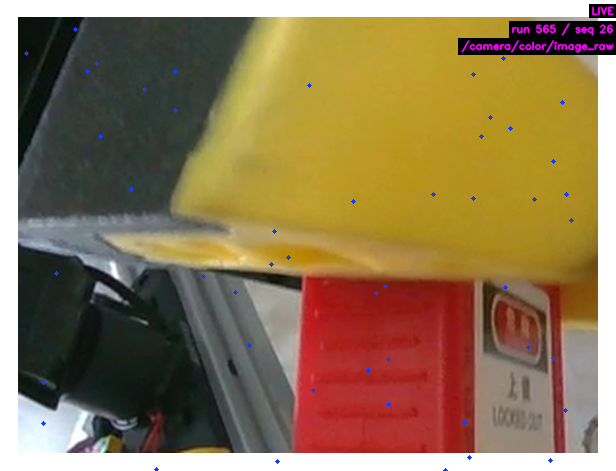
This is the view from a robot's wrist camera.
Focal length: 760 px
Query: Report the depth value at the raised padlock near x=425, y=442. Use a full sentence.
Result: Seen from the camera, the raised padlock near x=425, y=442 lies at a depth of 2.9 inches.
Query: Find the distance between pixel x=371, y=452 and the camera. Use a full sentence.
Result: Pixel x=371, y=452 is at a depth of 3.0 inches.
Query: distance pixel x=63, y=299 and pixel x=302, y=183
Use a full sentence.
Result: Pixel x=63, y=299 and pixel x=302, y=183 are 16.0 inches apart.
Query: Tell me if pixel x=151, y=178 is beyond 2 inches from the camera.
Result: Yes
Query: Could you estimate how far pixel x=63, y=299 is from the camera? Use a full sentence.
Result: The range from the camera to pixel x=63, y=299 is 17.5 inches.
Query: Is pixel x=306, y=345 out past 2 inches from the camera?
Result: Yes
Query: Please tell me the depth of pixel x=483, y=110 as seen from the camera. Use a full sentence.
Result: Looking through the camera, pixel x=483, y=110 is about 2.4 inches away.
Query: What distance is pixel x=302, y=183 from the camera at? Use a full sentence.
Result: The z-distance from the camera to pixel x=302, y=183 is 2.5 inches.
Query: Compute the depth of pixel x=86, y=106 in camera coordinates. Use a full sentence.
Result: In this image, the depth of pixel x=86, y=106 is roughly 3.2 inches.
